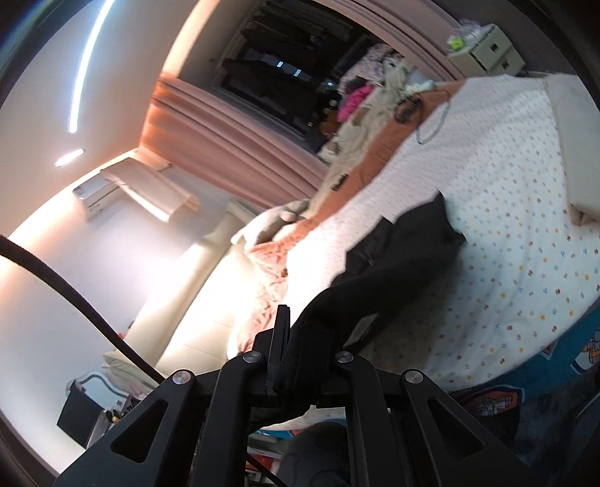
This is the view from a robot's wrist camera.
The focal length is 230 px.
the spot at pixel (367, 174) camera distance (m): 1.01
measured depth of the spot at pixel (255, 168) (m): 1.86
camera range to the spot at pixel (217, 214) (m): 2.19
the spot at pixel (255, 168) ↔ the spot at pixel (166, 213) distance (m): 0.80
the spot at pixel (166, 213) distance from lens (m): 1.55
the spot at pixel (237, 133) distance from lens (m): 1.69
